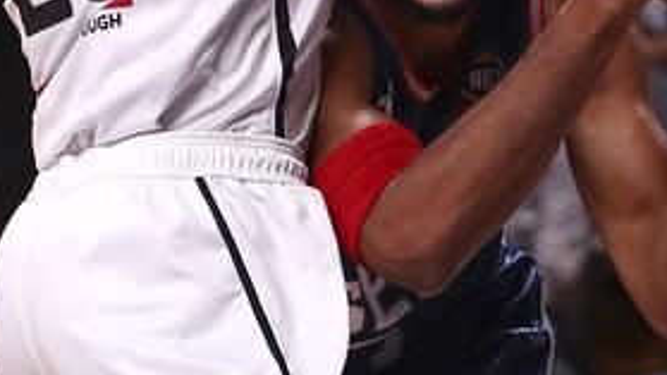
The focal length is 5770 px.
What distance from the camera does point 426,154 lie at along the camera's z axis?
23.0 feet

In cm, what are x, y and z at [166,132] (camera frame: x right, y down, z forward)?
(-20, -7, 705)

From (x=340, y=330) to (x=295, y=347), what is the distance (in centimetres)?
8

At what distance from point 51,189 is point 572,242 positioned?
681 cm

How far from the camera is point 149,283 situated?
6872 millimetres

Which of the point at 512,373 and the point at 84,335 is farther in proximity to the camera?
the point at 512,373

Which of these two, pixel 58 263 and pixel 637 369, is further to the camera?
pixel 637 369

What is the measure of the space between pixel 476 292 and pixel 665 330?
19.6 inches

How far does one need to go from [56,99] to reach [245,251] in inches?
17.3

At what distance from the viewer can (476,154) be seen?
687cm

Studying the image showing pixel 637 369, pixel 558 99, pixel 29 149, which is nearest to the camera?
pixel 558 99

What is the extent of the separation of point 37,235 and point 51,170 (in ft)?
0.63

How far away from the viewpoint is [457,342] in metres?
8.31

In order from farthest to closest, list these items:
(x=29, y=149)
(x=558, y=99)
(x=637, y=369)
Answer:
(x=637, y=369)
(x=29, y=149)
(x=558, y=99)

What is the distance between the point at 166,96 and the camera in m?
7.01

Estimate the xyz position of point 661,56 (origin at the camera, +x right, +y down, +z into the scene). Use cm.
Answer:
(85, -34, 1496)

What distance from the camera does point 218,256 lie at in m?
6.91

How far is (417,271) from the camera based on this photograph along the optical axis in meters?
7.06

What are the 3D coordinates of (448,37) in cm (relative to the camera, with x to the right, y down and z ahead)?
(16, -21, 798)

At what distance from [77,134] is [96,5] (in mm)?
165

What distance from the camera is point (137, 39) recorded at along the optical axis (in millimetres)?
7024

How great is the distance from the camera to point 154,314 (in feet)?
22.5
